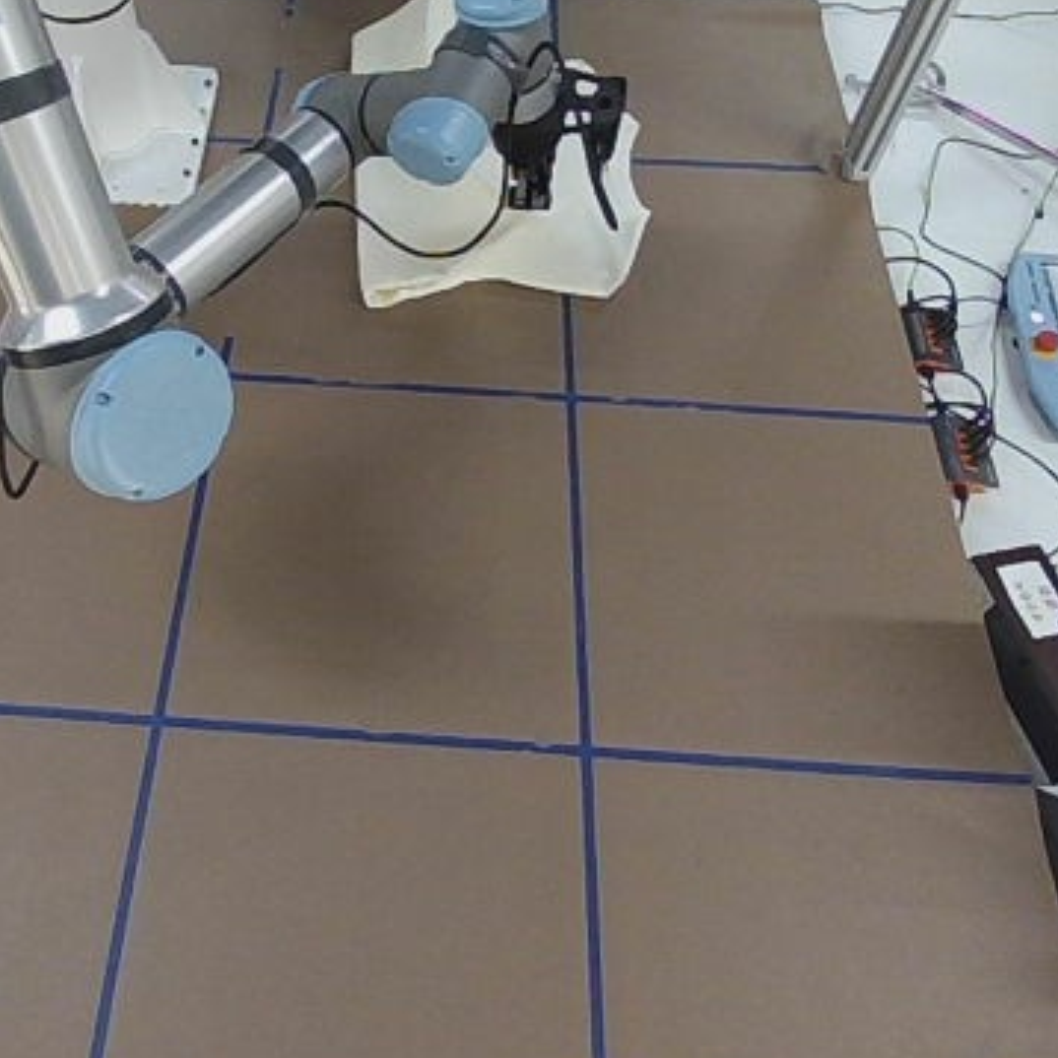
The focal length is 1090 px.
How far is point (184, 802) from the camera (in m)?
0.98
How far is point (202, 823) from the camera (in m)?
0.97
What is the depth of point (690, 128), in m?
1.50
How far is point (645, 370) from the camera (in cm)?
125.9
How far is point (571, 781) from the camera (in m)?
0.99
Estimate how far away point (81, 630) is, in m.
1.07
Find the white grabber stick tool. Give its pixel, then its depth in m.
(935, 81), 1.677 m
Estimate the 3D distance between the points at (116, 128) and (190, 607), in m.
0.67
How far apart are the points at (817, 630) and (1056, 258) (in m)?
0.76
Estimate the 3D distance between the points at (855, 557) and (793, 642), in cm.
12.5
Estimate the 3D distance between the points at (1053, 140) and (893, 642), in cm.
98.3
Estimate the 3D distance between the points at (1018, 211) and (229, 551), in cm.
123.1
